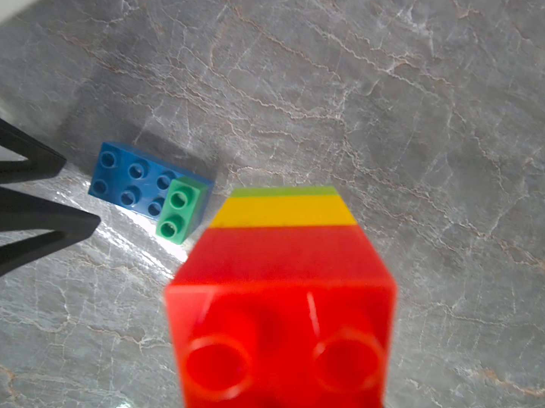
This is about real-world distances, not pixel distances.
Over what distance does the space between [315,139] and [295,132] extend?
15 mm

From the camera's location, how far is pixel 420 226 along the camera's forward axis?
18.6 cm

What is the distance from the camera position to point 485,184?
18.2 cm

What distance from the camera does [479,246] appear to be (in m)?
0.190

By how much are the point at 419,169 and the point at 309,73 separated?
0.328 feet

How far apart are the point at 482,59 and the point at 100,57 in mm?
250

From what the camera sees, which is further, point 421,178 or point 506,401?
point 506,401

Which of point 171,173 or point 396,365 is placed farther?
point 396,365

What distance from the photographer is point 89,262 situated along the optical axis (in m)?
0.184

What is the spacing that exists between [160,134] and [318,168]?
0.107 m

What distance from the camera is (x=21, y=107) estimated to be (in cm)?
16.7

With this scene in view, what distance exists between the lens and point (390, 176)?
180mm

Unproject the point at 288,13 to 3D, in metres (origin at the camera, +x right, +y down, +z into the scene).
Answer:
(0.011, -0.112, 0.161)

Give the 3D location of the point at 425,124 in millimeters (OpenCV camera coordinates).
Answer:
(108, -52, 174)

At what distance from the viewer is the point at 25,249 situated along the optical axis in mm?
134

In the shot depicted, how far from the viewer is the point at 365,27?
0.536 feet

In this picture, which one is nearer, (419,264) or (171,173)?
(171,173)
